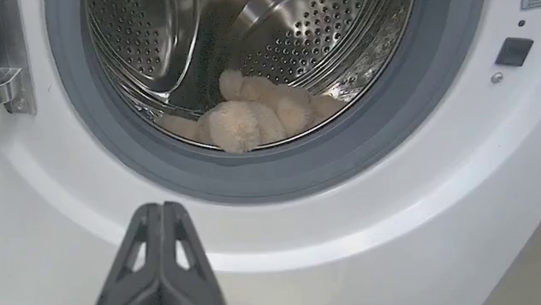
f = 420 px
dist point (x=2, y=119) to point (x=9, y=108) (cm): 1.4
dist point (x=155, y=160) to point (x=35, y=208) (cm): 13.8
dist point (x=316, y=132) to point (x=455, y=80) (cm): 13.8
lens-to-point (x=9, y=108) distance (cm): 36.4
